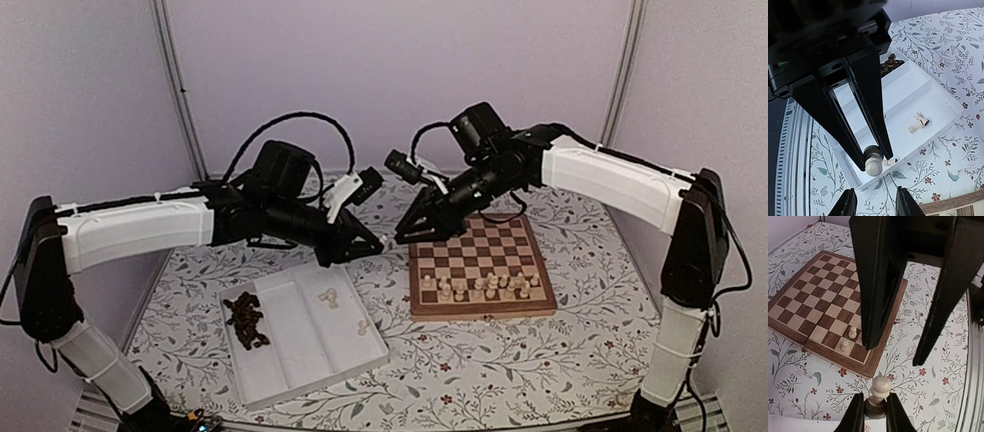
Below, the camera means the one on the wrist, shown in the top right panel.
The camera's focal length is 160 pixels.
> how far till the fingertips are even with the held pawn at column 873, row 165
17 millimeters
